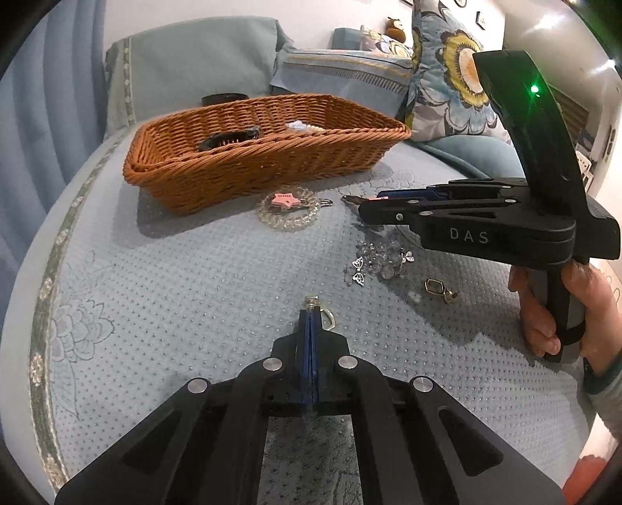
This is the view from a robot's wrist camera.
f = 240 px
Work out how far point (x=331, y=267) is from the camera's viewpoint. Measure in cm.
Point (x=331, y=267) sits about 16.0 cm away.
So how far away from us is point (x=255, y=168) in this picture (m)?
0.180 m from the camera.
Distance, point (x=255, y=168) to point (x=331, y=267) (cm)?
Around 10.0 cm.
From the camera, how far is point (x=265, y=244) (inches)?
I'd estimate 6.7 in.
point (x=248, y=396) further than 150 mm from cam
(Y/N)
N
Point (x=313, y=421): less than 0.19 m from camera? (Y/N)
Y
